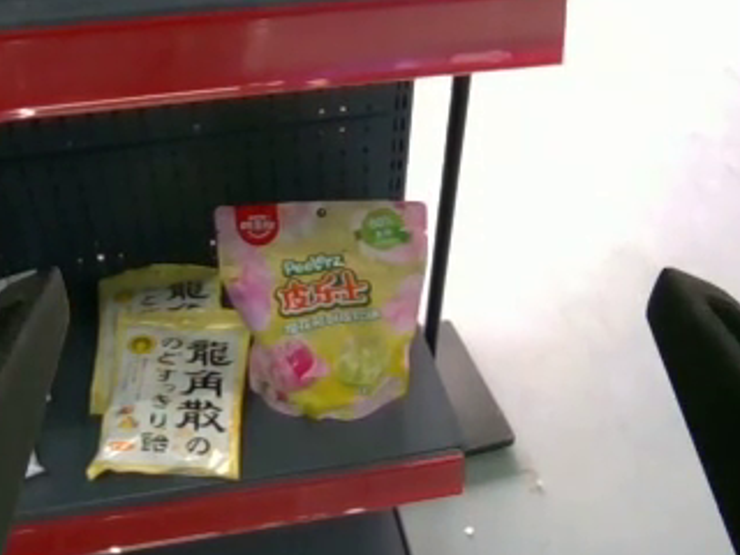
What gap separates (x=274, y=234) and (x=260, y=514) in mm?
250

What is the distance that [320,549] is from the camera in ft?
3.44

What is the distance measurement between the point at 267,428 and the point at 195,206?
26.3 centimetres

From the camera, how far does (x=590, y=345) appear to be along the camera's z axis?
1.57 m

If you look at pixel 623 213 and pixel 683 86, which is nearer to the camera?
pixel 623 213

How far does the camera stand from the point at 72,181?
2.476ft

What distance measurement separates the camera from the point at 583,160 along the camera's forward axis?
2.00 m

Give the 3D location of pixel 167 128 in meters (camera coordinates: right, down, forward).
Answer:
(-0.199, -0.146, 0.750)

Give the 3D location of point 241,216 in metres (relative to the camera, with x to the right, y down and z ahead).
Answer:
(-0.104, -0.049, 0.617)

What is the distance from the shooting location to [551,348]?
1556 mm

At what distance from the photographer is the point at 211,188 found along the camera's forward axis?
0.80 metres

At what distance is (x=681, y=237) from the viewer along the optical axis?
1824 millimetres

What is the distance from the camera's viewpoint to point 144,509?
633mm

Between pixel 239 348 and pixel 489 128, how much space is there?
1478 mm

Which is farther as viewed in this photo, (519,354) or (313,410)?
(519,354)

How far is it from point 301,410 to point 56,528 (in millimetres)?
236

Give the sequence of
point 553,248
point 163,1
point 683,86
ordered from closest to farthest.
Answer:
point 163,1
point 553,248
point 683,86

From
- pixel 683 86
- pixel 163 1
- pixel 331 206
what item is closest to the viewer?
pixel 163 1

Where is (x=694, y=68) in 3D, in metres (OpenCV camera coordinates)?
(0.926, -0.597, 2.337)

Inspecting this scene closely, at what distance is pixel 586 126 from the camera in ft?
6.91

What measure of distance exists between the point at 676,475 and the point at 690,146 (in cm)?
102.4

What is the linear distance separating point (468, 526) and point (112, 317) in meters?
0.74

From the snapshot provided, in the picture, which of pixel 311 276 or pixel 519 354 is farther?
pixel 519 354
